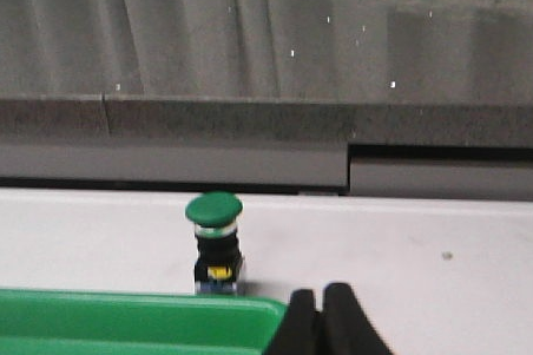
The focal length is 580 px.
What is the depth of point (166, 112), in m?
0.532
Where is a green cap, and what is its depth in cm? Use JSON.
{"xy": [216, 209], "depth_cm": 38.6}
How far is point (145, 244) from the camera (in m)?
0.493
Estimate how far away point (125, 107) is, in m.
0.534
